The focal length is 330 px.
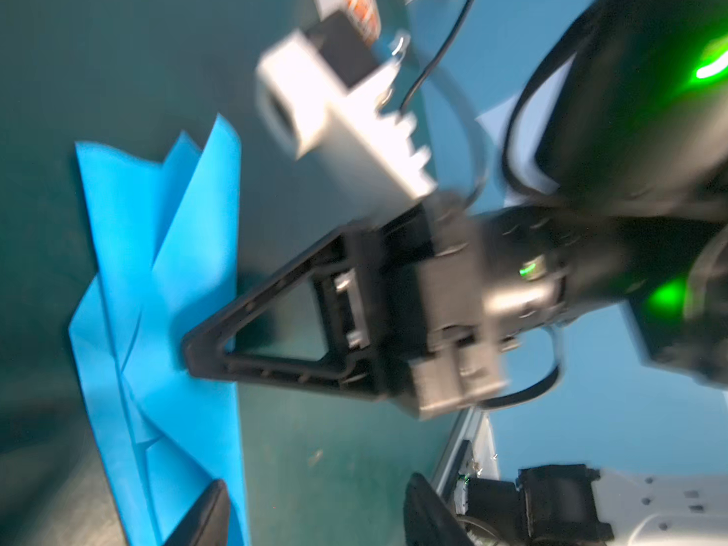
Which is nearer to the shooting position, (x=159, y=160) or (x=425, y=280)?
(x=425, y=280)

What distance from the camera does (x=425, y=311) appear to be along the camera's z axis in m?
0.103

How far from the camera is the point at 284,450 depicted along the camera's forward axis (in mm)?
171

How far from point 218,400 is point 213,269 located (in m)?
0.053

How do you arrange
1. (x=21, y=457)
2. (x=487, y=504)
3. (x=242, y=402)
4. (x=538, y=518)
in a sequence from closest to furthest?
1. (x=21, y=457)
2. (x=242, y=402)
3. (x=538, y=518)
4. (x=487, y=504)

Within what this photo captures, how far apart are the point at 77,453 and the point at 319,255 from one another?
9.9 centimetres

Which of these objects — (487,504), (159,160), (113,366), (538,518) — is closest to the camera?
(113,366)

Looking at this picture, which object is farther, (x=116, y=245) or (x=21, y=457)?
(x=116, y=245)

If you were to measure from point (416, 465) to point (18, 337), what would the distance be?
1.040 ft

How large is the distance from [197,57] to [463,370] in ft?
0.578

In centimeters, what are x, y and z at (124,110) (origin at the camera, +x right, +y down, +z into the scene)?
(-9.4, -5.9, 11.9)

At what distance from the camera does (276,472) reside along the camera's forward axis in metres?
0.163

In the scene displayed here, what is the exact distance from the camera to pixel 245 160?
0.174m

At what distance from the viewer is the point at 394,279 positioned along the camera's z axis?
0.119m

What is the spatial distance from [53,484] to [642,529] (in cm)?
41.0

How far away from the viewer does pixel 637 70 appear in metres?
0.108

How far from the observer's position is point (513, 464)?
661mm

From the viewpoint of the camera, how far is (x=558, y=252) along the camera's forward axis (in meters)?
0.141

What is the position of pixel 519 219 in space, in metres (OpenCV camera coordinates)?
(0.061, -0.020, 0.145)

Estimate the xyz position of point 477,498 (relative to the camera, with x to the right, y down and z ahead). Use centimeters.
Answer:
(12.3, 23.5, 38.7)

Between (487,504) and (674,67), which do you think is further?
(487,504)

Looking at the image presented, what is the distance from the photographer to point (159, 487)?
110 mm

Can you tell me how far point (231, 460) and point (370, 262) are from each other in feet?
0.328
